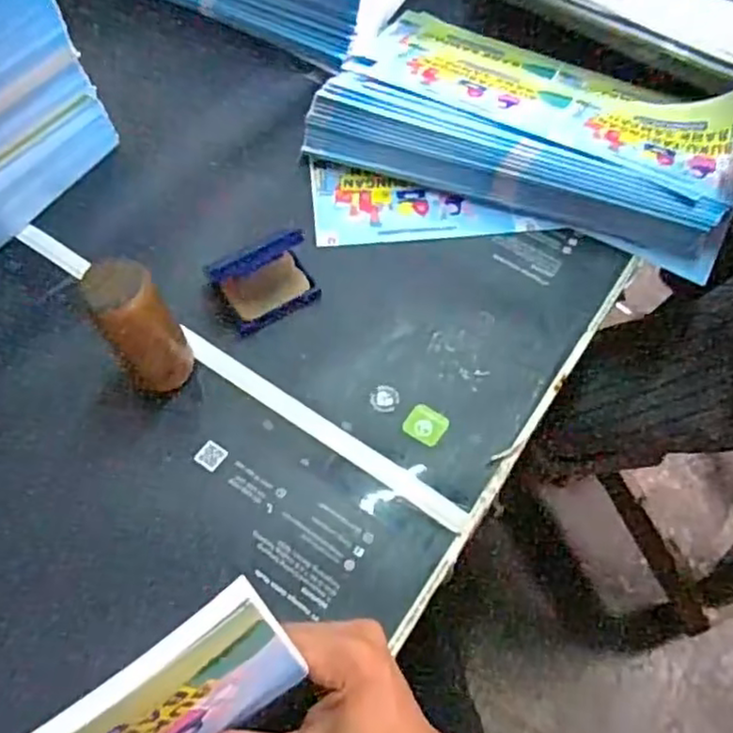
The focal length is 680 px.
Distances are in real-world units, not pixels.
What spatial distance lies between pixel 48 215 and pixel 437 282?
0.313m

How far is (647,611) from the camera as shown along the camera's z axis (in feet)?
3.721

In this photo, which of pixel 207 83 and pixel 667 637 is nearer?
pixel 207 83

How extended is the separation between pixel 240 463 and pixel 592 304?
0.889 ft

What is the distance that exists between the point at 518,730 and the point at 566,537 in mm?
315

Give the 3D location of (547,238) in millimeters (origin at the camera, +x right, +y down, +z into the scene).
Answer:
(139, -99, 525)

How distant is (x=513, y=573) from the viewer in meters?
1.156

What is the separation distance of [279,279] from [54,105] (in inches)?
8.48

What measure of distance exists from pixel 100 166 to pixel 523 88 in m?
0.360

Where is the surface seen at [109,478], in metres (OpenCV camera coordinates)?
(-0.169, 0.074, 0.449)

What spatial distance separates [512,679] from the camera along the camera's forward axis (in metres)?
1.111

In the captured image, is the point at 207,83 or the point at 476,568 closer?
the point at 207,83

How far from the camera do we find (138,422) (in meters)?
0.458

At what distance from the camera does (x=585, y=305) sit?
0.491 m

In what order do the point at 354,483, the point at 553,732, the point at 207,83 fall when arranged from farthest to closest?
the point at 553,732 → the point at 207,83 → the point at 354,483

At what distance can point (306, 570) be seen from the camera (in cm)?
40.5

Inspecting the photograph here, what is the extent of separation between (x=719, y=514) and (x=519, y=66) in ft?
3.223

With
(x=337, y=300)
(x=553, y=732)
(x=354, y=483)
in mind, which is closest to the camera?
(x=354, y=483)

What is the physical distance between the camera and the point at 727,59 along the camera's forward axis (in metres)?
0.555

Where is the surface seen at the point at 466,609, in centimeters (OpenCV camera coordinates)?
(16.6, 40.2, 113.0)

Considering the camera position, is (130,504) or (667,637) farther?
(667,637)

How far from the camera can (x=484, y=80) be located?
1.863 ft

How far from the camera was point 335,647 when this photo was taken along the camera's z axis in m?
0.313
